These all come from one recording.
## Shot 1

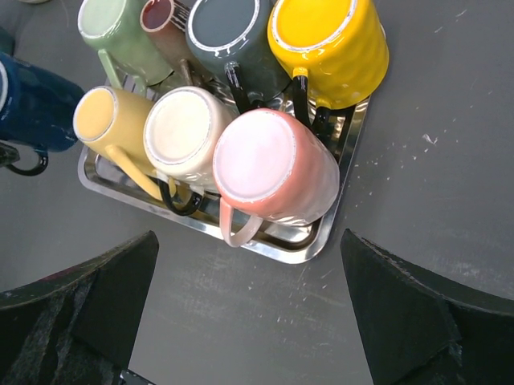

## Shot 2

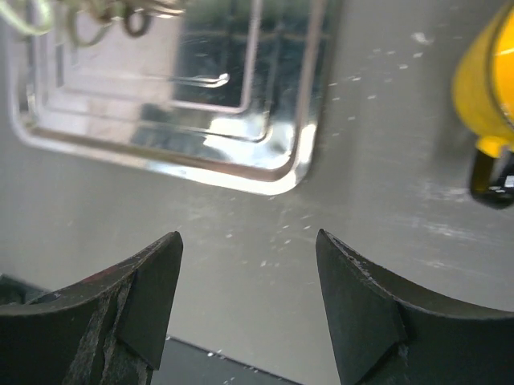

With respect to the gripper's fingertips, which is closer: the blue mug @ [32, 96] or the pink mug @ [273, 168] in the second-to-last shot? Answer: The pink mug
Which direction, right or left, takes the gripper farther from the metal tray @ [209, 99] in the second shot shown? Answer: Right
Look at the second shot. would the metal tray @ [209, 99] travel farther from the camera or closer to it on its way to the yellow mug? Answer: Closer
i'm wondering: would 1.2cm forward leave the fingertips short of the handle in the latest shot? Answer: Yes
